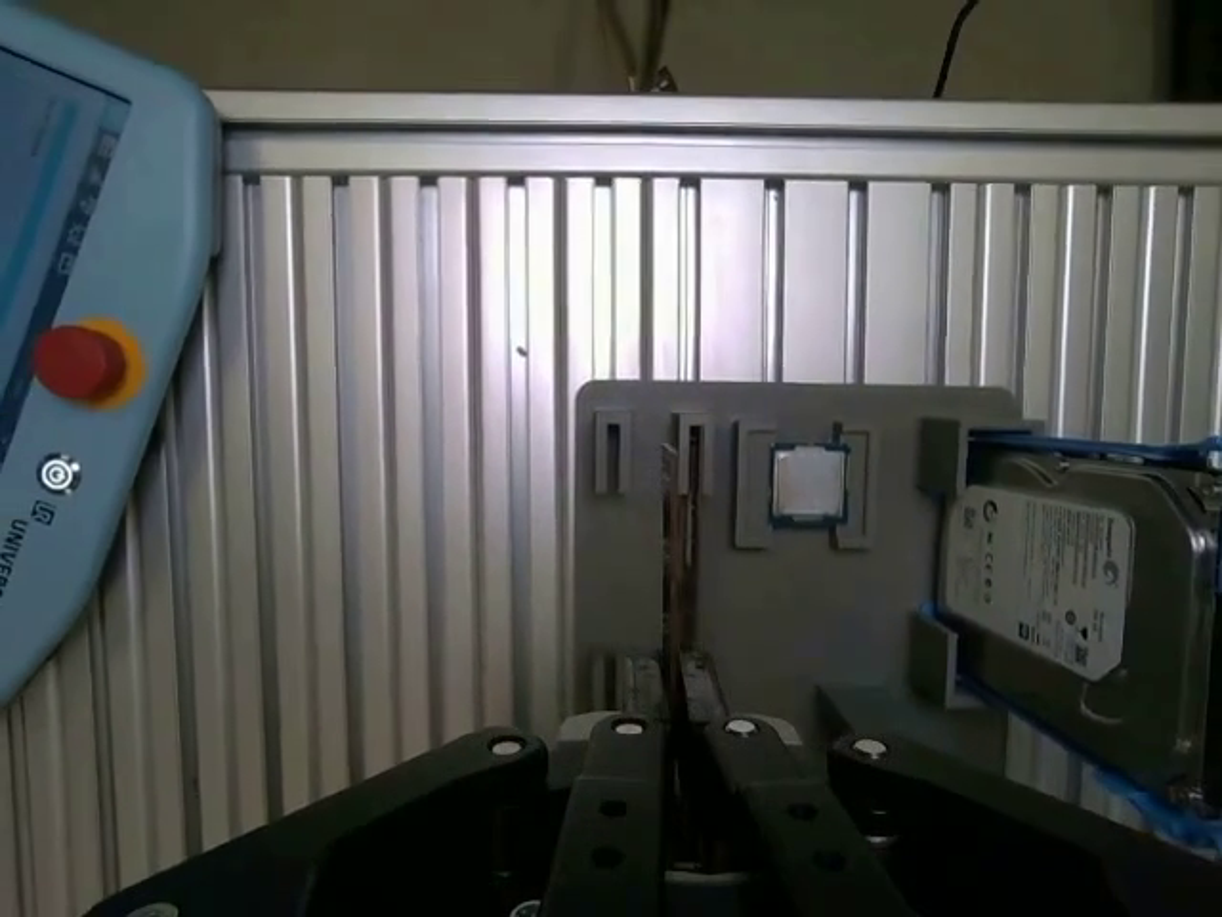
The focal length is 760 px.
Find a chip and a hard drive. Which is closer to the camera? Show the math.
Chip: pixel (806, 484), depth ≈ 33.8 cm
Hard drive: pixel (1060, 575), depth ≈ 26.4 cm
Comparison: 26.4 < 33.8
Closer to the camera: hard drive
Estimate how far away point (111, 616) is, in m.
0.35
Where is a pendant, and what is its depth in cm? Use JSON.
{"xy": [77, 383], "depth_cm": 29.1}
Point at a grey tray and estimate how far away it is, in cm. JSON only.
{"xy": [841, 612], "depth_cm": 35.5}
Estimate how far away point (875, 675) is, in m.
0.36
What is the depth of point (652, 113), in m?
0.34
